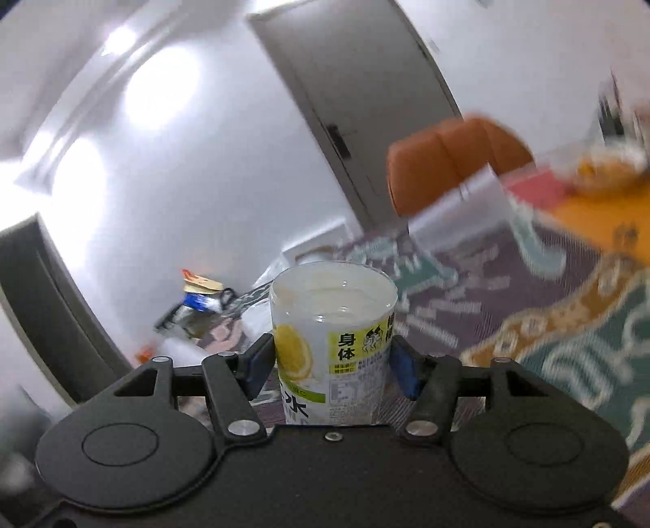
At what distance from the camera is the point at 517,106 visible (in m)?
0.948

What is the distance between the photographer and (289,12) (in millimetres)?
1369

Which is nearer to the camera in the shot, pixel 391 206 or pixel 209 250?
pixel 391 206

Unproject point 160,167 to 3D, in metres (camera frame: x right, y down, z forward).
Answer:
(-1.190, -0.708, 1.761)

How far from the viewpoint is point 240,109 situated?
5.308ft

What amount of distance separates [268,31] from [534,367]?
2.062 meters

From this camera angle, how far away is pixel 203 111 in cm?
162.5

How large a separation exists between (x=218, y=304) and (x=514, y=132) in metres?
1.931

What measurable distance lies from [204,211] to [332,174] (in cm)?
87.4

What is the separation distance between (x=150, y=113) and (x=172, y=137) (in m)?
0.280

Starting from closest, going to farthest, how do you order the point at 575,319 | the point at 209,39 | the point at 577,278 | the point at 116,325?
the point at 575,319, the point at 577,278, the point at 209,39, the point at 116,325

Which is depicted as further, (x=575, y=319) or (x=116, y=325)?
(x=116, y=325)

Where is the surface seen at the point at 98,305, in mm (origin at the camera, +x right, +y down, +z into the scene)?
(-2116, 316, 2113)

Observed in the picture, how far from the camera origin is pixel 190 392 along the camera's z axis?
8.5 cm

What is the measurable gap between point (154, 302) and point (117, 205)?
83.9 centimetres

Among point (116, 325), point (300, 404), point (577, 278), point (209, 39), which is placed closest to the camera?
point (300, 404)

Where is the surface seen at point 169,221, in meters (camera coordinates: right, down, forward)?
(-1.157, -0.339, 1.904)

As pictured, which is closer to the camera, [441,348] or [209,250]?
[441,348]

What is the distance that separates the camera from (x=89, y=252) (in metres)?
2.017

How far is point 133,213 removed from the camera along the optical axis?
188.4 cm

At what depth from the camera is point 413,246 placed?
48.0cm

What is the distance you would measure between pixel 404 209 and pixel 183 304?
1839mm

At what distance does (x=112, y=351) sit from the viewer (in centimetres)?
211.0
